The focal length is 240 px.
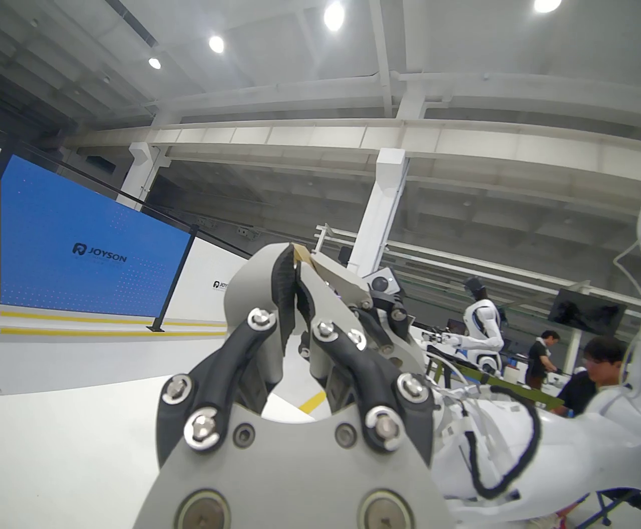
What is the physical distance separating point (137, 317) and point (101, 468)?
7.760 feet

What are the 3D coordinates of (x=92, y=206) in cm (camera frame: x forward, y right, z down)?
(167.4, -154.1, -44.6)

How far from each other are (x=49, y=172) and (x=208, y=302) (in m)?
1.90

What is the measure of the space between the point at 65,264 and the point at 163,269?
0.76 metres

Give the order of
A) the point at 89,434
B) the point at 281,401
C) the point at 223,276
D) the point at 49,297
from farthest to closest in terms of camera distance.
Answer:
the point at 223,276
the point at 49,297
the point at 281,401
the point at 89,434

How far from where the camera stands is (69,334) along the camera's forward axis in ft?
5.32

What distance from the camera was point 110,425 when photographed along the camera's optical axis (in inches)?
13.42

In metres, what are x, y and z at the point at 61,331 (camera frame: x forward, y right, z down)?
(1.596, -1.721, 0.459)

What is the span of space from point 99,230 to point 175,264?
0.74 m

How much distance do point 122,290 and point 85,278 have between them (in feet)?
1.02

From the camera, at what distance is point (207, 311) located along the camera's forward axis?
2965 millimetres

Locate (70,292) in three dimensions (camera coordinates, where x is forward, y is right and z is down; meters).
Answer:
(1.691, -1.737, 0.188)

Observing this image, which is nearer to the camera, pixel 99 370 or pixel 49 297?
pixel 99 370

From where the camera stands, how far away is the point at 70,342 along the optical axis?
1528mm

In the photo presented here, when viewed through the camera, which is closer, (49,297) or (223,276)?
(49,297)

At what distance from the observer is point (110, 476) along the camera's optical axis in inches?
10.34

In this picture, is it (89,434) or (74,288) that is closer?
(89,434)

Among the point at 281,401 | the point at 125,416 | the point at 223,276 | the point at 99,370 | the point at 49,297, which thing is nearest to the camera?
the point at 125,416

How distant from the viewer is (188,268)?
8.367ft

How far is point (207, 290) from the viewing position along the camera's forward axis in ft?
9.41

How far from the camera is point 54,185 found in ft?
4.75

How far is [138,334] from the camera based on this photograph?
6.906ft

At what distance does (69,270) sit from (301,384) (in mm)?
2194
